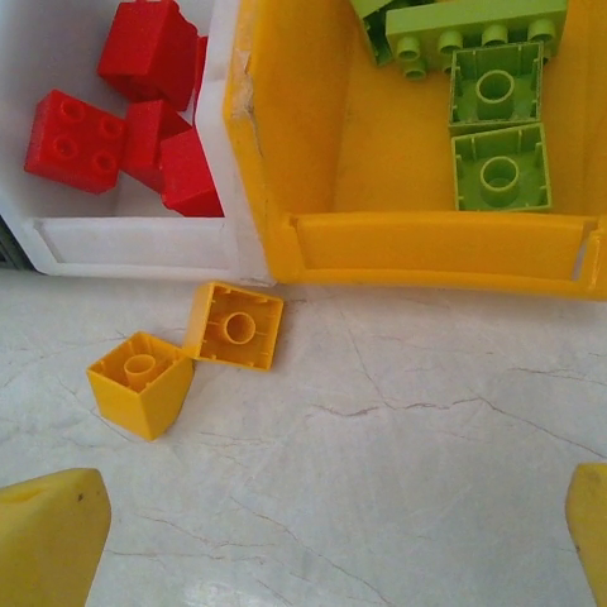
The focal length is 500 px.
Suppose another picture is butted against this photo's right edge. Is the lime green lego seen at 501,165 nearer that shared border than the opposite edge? yes
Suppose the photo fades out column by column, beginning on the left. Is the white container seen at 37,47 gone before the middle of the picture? yes
